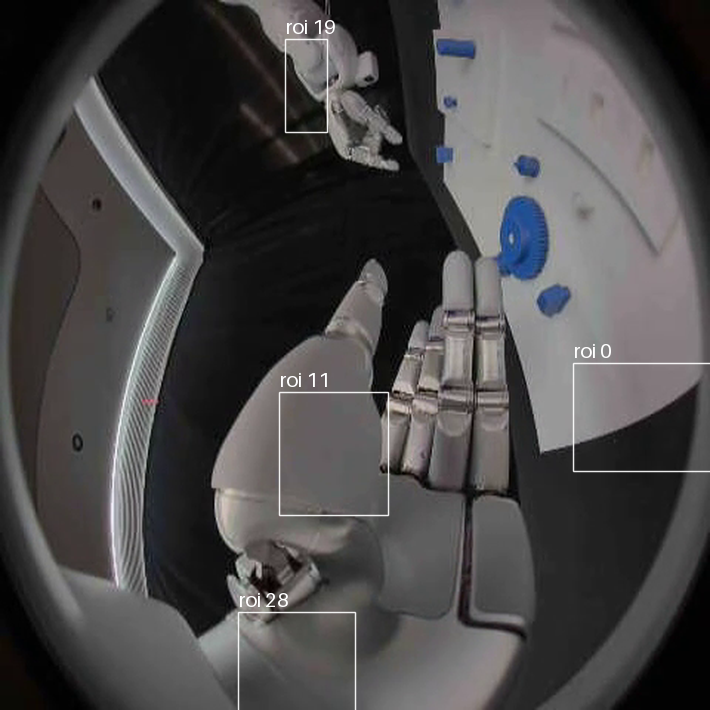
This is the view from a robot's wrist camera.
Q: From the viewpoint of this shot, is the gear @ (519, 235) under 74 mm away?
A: no
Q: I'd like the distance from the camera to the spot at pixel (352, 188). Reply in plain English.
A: About 1183 mm from the camera.
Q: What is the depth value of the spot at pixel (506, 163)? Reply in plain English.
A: 131 mm or so.
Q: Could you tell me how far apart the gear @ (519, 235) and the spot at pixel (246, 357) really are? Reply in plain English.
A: Roughly 1079 mm.
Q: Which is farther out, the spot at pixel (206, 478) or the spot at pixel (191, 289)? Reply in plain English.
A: The spot at pixel (191, 289) is the more distant one.
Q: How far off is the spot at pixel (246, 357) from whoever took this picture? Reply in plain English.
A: It's about 940 mm away.
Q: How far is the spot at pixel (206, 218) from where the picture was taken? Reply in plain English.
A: I'd estimate 1386 mm.
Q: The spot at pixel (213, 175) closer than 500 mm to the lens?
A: no
